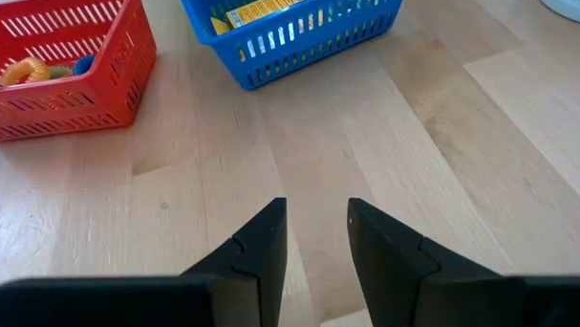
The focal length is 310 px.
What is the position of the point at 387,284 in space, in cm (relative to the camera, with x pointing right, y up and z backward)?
(2.3, -2.9, -7.4)

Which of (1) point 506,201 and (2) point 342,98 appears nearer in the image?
(1) point 506,201

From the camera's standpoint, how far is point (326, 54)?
0.23 meters

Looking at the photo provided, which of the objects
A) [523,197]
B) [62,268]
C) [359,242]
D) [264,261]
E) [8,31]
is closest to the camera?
[264,261]

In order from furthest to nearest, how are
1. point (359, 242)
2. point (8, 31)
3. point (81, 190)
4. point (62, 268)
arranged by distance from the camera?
point (8, 31) > point (81, 190) > point (62, 268) > point (359, 242)

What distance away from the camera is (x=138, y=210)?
19.1 centimetres

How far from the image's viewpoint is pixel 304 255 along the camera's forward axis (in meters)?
0.16

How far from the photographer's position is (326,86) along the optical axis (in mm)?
221

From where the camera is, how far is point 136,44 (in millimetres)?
233

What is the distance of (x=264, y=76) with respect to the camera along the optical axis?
8.71 inches

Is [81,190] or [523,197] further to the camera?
[81,190]

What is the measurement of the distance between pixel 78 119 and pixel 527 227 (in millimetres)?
279

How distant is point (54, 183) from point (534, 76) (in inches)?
12.90

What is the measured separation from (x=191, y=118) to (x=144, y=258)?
0.10m

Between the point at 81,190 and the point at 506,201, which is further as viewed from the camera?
the point at 81,190

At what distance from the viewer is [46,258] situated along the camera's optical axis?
0.18 m

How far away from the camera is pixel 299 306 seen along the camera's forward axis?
5.79 inches

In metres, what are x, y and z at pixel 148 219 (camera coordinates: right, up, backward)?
(-0.085, -0.033, -0.187)

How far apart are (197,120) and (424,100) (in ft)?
0.51

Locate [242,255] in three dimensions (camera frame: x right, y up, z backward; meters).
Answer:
(-0.010, -0.019, -0.065)

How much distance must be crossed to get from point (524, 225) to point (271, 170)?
134 mm

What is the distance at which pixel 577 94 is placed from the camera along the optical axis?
182 millimetres

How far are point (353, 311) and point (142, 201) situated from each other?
139mm
